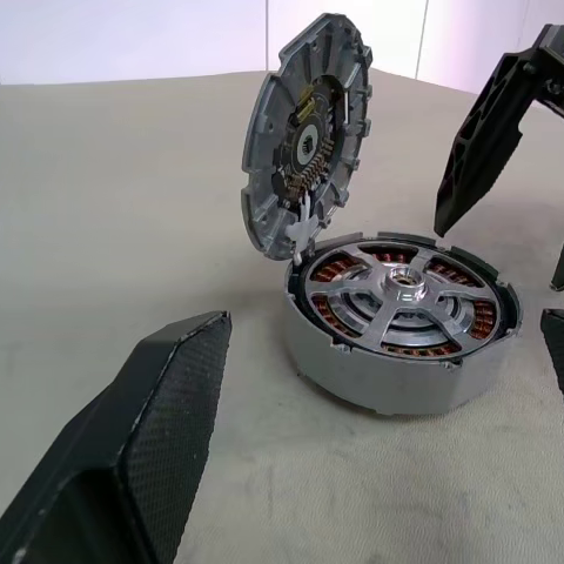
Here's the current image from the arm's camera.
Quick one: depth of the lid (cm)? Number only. 15.1
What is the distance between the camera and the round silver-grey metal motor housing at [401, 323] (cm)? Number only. 15.7
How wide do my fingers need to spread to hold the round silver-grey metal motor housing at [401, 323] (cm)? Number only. 8.0
